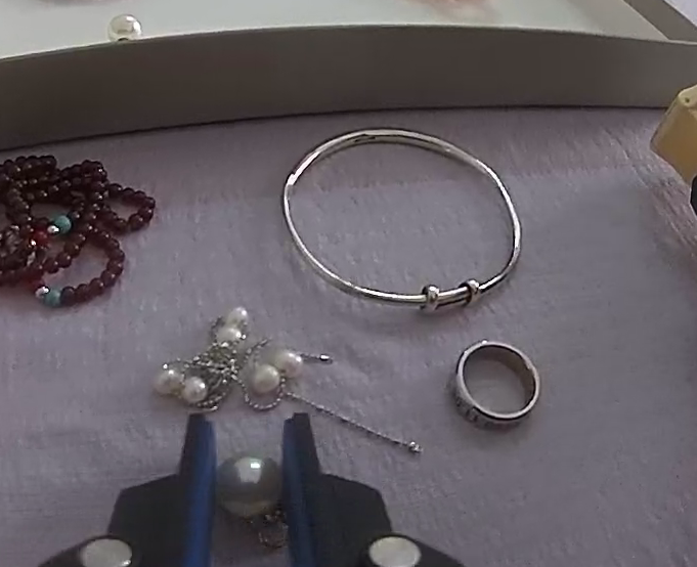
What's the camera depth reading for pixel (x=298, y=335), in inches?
5.8 in
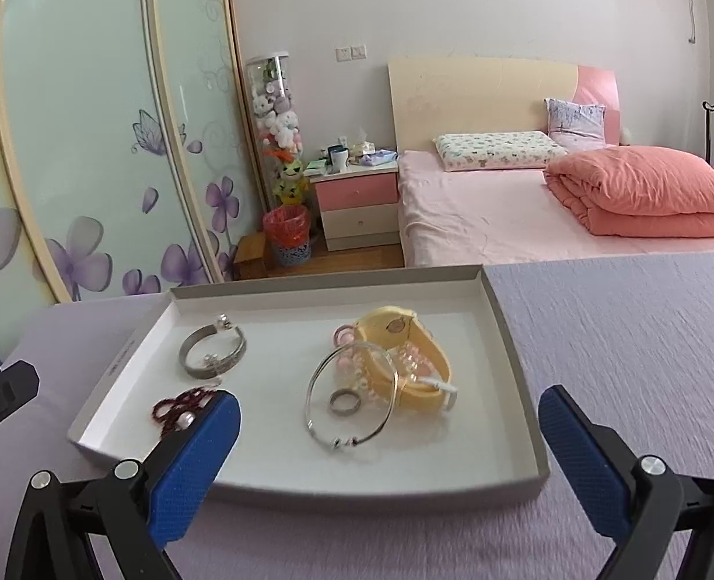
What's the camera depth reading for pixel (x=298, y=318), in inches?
13.0 in
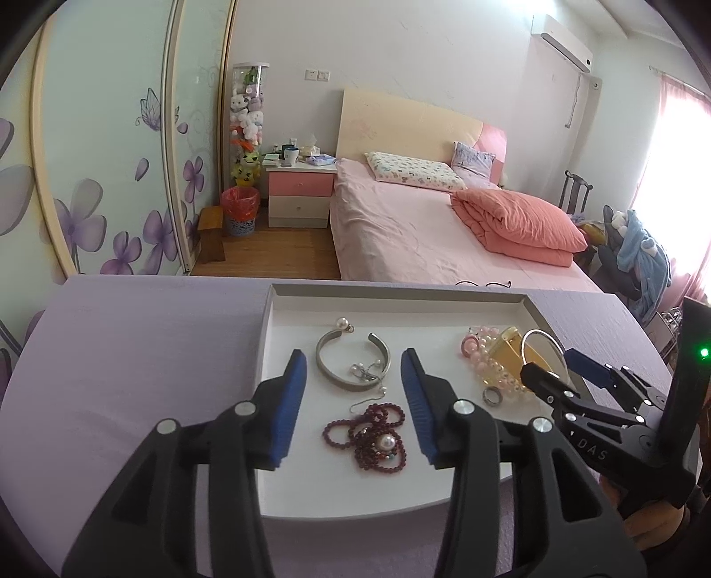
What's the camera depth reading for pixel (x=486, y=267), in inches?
41.0 in
